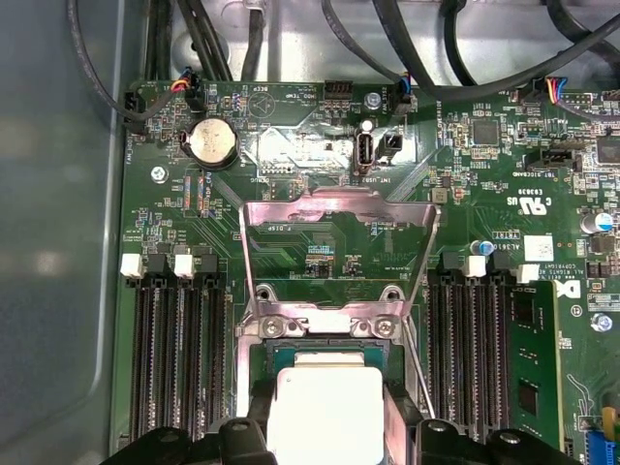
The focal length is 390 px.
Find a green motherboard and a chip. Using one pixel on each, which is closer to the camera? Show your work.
Green motherboard: at (519, 353), depth ≈ 15.3 cm
Chip: at (485, 130), depth ≈ 17.5 cm
Compare the depths: 15.3 < 17.5
Answer: green motherboard
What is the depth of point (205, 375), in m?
0.160
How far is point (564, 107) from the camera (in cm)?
15.8
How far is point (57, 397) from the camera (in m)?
0.128
